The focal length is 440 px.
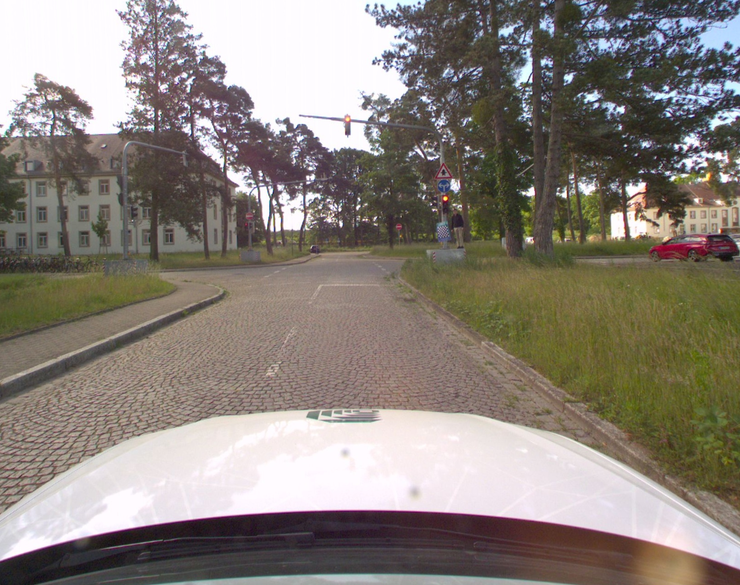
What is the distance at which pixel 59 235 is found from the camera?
57523mm

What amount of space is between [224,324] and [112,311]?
343 centimetres

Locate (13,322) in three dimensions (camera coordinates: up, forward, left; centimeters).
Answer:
(-55, 784, 661)

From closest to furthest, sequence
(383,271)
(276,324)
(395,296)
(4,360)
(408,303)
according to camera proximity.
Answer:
(4,360) < (276,324) < (408,303) < (395,296) < (383,271)

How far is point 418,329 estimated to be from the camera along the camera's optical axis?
8.33 meters

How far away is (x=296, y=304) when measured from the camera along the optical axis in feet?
36.9

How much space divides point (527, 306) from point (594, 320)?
2087 millimetres

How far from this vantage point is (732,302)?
5.62 metres

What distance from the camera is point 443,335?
314 inches

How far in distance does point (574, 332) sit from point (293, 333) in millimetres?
4261

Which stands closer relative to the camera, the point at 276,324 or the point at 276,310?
the point at 276,324

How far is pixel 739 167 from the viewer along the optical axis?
80.9m

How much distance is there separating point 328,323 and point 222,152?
32069mm

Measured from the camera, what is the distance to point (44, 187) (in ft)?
185

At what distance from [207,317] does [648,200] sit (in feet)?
138

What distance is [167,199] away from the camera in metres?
32.7

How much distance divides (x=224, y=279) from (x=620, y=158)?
20498 millimetres

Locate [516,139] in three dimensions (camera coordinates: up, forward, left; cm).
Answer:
(793, 2320, -761)

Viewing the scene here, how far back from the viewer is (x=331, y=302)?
38.5 ft

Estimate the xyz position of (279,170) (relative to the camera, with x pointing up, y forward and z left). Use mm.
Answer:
(11409, 40662, 8676)

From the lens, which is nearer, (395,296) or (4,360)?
(4,360)

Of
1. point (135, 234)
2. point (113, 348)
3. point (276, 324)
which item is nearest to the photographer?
point (113, 348)

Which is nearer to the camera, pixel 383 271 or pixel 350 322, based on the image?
pixel 350 322
